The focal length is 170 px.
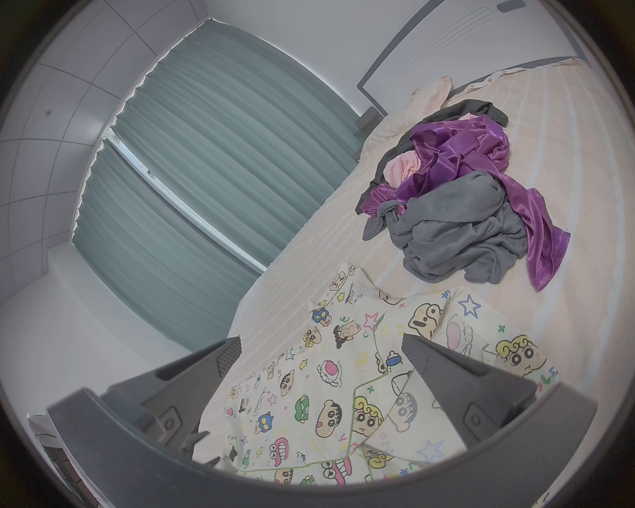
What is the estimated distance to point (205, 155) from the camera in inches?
46.73

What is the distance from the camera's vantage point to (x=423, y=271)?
0.652 ft

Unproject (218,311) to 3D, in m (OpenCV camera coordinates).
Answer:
(-1.076, 0.627, 1.636)

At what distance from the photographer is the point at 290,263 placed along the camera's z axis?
2.690ft

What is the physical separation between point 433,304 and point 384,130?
1.053 meters

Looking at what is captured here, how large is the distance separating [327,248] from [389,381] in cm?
44.5

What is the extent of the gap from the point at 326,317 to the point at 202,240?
1.533 m

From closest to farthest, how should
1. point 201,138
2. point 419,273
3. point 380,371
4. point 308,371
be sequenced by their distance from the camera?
point 380,371
point 419,273
point 308,371
point 201,138

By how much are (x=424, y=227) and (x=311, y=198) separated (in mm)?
1391

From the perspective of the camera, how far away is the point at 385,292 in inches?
10.06

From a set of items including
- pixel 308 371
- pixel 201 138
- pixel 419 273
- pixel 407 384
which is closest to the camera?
pixel 407 384

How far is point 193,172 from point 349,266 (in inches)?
62.93

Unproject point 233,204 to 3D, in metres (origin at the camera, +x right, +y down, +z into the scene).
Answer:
(-0.730, -0.428, 1.360)

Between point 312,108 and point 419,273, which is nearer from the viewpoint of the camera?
point 419,273

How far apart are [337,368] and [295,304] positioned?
0.277m

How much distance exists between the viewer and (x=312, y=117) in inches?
50.98

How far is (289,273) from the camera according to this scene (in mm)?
721

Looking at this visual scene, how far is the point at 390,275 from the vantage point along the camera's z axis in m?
0.269

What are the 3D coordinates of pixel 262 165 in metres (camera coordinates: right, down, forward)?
(-0.472, -0.756, 1.326)

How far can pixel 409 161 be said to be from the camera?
0.304m

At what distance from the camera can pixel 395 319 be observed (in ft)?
0.582

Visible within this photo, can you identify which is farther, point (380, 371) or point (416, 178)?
point (416, 178)
